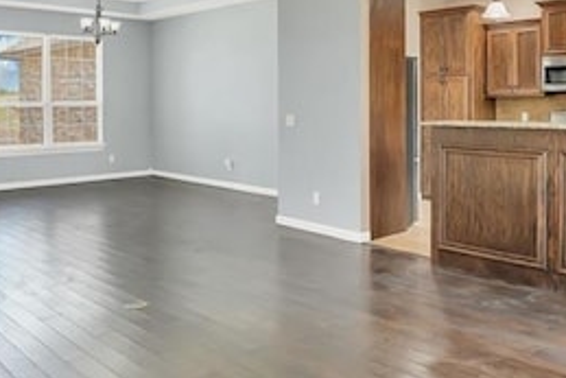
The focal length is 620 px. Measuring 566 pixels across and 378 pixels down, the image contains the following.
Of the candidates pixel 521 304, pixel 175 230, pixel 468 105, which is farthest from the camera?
pixel 468 105

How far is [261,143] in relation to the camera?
29.9ft

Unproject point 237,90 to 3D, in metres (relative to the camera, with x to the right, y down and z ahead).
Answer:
(-0.71, -1.55, 9.36)

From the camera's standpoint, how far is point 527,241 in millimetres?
4607

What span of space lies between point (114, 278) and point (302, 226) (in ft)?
7.58

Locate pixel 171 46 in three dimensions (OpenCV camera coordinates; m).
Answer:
(-1.94, -2.50, 10.43)

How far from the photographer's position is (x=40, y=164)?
31.8 ft

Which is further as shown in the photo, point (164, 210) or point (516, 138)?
point (164, 210)

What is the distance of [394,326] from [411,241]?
2.28m

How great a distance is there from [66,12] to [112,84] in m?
1.44

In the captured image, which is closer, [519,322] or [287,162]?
[519,322]

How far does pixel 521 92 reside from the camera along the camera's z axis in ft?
26.1

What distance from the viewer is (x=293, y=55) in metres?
6.33

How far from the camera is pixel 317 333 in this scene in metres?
3.71

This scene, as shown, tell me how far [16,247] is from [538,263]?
14.5 ft

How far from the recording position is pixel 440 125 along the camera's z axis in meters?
5.12

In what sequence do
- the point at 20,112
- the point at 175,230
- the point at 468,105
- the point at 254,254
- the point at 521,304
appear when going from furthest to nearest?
the point at 20,112 → the point at 468,105 → the point at 175,230 → the point at 254,254 → the point at 521,304

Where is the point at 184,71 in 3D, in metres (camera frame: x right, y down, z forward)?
(-1.67, -2.03, 10.20)

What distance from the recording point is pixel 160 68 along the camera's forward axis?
35.1 feet

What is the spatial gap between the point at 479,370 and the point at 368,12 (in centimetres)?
360

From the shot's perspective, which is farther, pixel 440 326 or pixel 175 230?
pixel 175 230

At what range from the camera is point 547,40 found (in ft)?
24.4

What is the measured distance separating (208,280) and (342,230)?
1780mm
